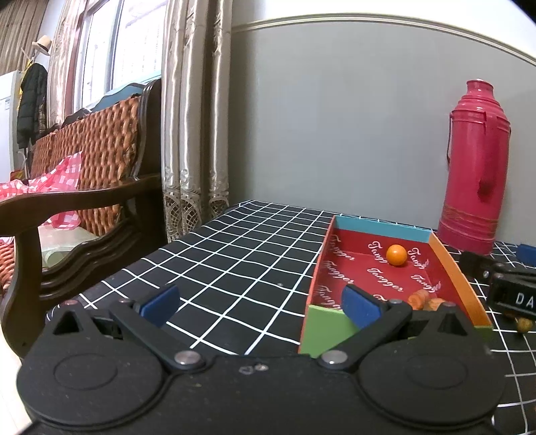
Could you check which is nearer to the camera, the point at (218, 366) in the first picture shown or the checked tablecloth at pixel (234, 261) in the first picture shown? the point at (218, 366) in the first picture shown
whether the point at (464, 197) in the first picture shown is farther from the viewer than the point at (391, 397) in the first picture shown yep
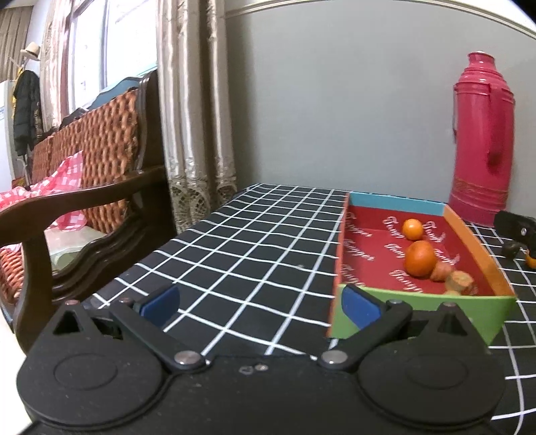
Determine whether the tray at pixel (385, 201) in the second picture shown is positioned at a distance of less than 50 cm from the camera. yep
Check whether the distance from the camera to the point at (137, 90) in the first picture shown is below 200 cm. yep
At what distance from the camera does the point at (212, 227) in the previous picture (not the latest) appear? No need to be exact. 48 cm
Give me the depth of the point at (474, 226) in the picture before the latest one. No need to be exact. 36 cm
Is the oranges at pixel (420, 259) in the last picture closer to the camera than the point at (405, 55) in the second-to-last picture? yep
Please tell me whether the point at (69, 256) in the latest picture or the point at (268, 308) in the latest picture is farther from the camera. the point at (69, 256) in the latest picture
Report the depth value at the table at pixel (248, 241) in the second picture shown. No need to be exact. 36 cm
